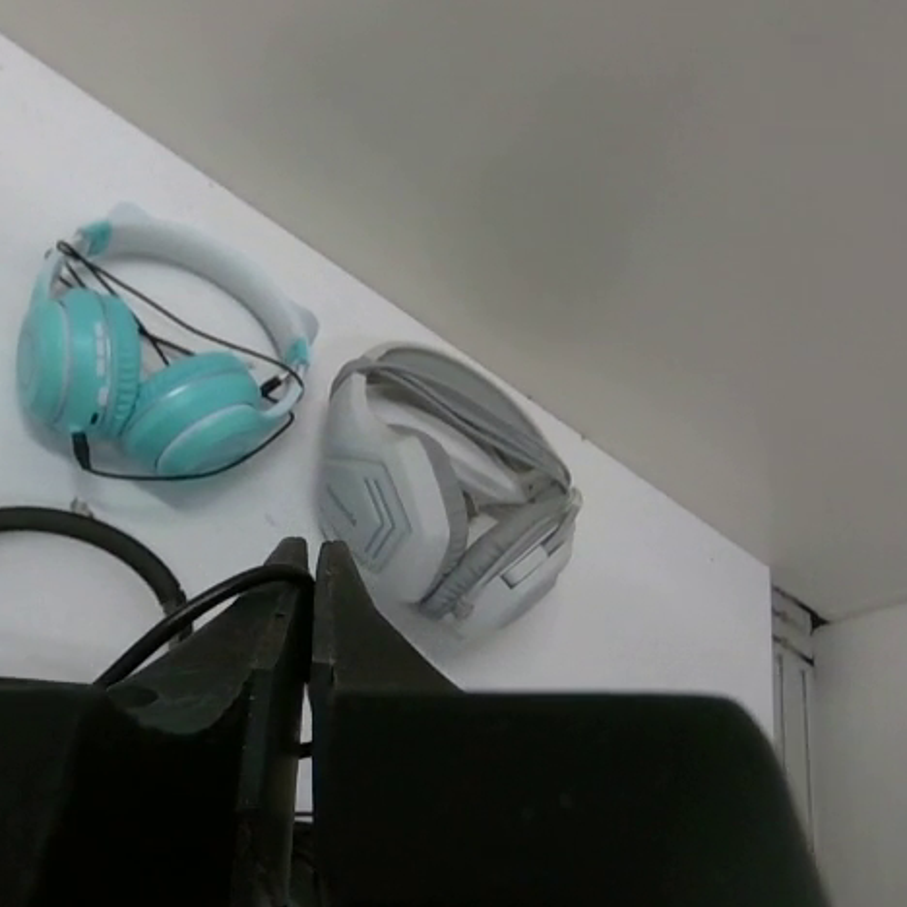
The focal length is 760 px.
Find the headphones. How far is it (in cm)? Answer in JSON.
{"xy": [400, 499], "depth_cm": 43.8}
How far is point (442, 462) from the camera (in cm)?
45.7
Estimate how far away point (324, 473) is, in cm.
48.6
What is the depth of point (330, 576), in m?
0.120
